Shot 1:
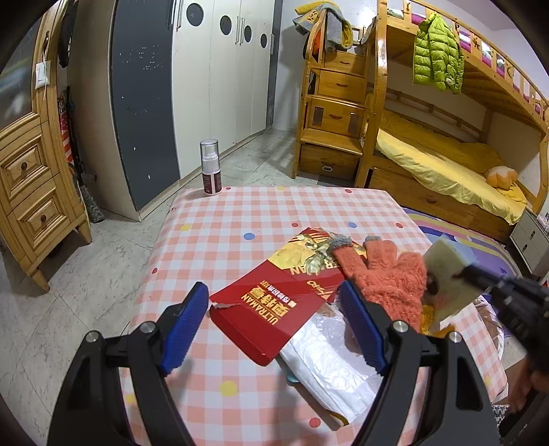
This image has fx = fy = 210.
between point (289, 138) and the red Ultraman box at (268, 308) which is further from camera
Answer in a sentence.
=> Point (289, 138) lies farther out.
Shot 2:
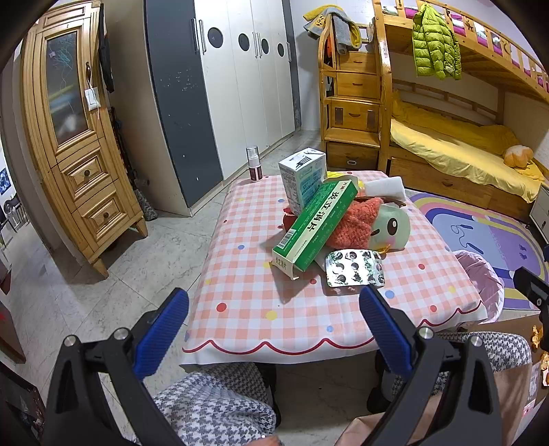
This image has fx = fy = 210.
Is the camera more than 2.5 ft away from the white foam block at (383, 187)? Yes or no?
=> No
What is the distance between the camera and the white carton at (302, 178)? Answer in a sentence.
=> The depth is 1.0 ft.
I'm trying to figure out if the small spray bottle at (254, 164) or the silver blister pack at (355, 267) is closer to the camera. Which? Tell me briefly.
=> Looks like the silver blister pack.
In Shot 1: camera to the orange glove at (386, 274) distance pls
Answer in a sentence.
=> It's 0.6 ft away.
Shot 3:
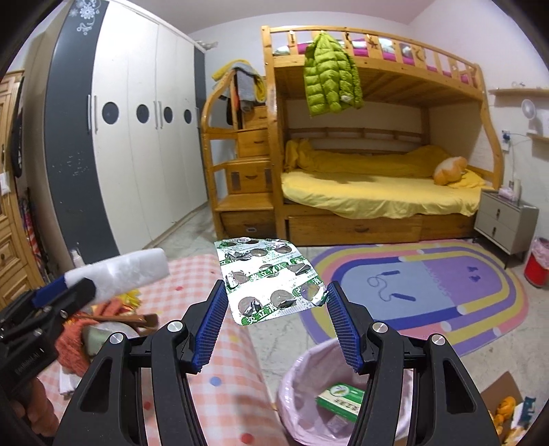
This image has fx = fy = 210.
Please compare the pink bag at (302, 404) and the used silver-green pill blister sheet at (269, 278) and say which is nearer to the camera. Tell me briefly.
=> Looks like the used silver-green pill blister sheet.
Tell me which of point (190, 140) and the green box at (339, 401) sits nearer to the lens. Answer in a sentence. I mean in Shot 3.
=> The green box at (339, 401) is nearer.
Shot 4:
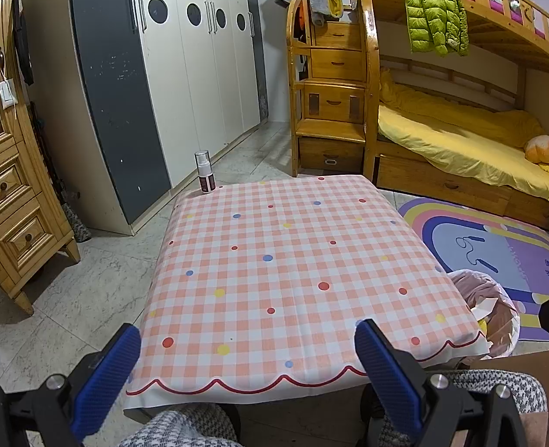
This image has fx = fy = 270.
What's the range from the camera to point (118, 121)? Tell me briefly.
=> Close to 3.3 ft.
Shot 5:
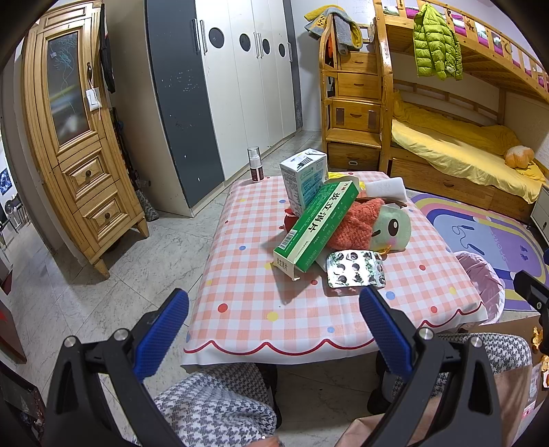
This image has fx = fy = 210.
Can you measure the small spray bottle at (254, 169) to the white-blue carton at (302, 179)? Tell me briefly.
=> Roughly 0.9 ft.
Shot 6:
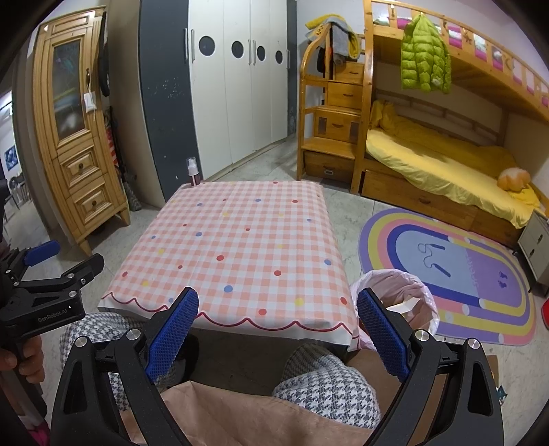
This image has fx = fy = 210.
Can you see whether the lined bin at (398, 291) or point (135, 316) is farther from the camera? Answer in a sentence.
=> I think the lined bin at (398, 291).
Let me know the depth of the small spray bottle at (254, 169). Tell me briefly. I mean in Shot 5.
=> 1.8 ft, roughly.
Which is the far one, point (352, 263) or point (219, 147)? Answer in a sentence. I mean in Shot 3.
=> Point (219, 147) is farther.
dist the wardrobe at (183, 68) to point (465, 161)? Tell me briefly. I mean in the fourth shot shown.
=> About 5.6 ft apart.
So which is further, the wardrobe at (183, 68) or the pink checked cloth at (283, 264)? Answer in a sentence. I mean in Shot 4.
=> That's the wardrobe.
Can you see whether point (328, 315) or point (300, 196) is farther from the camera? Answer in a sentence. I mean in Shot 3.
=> The farther one is point (300, 196).
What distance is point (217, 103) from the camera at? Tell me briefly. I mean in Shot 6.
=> Roughly 4.5 ft from the viewpoint.
